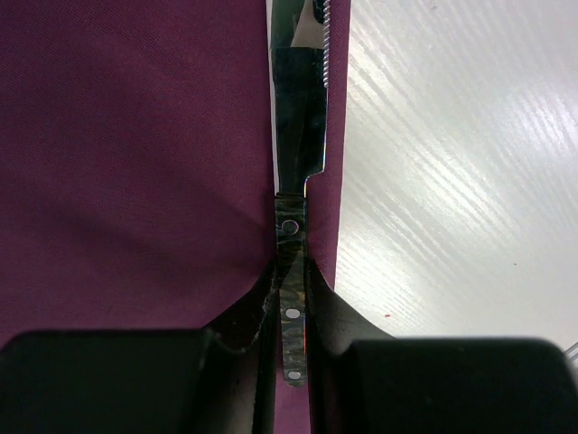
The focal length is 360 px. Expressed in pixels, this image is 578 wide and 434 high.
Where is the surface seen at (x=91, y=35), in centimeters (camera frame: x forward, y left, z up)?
(9.0, 5.2, 4.7)

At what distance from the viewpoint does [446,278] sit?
0.193m

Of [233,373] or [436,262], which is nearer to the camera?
[233,373]

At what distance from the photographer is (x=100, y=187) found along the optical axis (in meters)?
0.115

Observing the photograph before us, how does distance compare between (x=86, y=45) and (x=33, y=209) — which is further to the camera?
(x=33, y=209)

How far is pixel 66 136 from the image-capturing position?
105 mm

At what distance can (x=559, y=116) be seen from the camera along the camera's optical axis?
0.502ft

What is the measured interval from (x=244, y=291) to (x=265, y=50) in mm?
98

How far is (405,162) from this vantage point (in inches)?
5.62

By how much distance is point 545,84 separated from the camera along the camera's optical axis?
0.142m

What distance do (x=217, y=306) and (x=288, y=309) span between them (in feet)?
0.107

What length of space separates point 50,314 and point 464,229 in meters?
0.187

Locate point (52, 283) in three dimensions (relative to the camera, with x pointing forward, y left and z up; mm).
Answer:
(129, 89, -24)

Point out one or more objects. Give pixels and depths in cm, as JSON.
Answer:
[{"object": "knife", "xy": [292, 262], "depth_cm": 14.2}, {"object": "silvery blade", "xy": [298, 117], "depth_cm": 11.7}, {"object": "napkin", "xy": [135, 163], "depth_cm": 11.4}]

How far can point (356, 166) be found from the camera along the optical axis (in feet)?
0.451

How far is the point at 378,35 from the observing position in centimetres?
11.3

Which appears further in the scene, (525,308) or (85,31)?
(525,308)

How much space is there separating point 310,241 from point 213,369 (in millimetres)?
107
